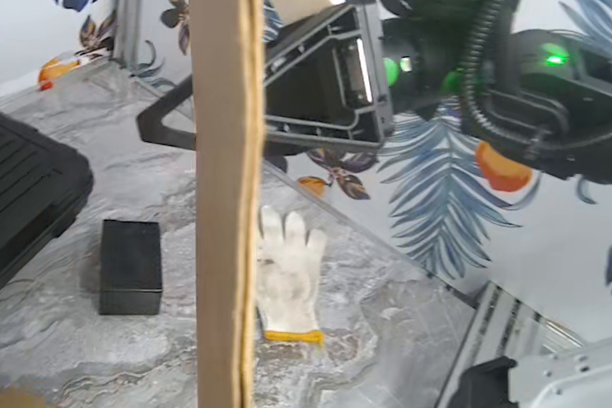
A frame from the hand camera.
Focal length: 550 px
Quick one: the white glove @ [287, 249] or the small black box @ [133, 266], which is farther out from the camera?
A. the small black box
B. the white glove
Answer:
B.
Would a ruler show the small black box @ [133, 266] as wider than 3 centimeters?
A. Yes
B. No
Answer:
A.
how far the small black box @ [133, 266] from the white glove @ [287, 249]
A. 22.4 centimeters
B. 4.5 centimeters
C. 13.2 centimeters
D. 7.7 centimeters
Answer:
A.
